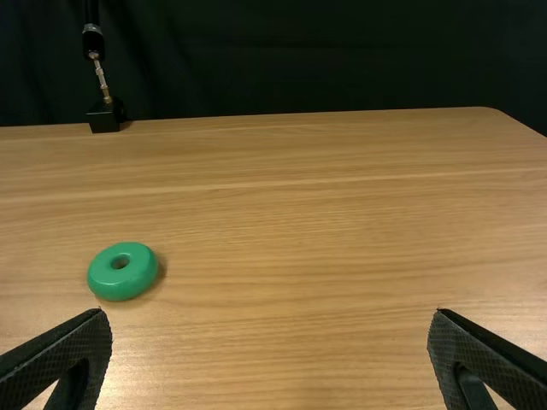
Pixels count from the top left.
### closest to cam between point column 500, row 213 and point column 524, row 62?
Point column 500, row 213.

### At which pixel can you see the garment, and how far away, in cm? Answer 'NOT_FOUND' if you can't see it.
NOT_FOUND

### Locate a black curtain with one point. Answer 'NOT_FOUND' if you can't see it.
column 341, row 60

